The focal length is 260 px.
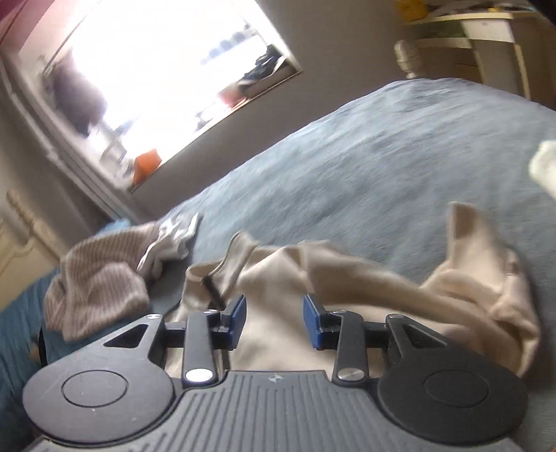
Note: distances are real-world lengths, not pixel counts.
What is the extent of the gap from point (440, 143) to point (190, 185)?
1533 millimetres

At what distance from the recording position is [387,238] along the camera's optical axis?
30.1cm

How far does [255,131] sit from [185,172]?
525 mm

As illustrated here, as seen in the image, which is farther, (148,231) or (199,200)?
(199,200)

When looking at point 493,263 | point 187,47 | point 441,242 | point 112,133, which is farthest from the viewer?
point 112,133

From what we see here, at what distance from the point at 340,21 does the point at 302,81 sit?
0.456 meters

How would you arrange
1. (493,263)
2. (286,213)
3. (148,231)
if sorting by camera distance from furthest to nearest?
(148,231) > (286,213) > (493,263)

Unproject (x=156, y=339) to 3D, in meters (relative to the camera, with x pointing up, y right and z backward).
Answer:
(-0.032, -0.038, -0.072)

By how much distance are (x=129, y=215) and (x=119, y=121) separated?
1146 mm

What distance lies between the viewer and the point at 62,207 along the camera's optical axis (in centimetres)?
133.6

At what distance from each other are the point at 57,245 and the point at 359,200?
5.608ft

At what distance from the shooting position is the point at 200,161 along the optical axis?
1.548 metres

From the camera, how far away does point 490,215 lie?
0.742ft

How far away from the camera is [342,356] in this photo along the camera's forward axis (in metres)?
0.065

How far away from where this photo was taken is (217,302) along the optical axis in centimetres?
38.9

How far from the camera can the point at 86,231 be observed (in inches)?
57.27

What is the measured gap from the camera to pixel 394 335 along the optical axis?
75 millimetres

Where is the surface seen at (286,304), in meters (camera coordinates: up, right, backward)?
(-0.071, 0.012, -0.279)

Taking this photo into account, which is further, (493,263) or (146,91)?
(146,91)

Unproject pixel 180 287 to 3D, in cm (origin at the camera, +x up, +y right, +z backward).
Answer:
(-9.9, -19.4, -50.0)

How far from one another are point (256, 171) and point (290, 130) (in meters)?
0.846

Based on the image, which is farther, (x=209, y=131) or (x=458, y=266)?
(x=209, y=131)

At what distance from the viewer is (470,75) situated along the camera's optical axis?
88.7 cm
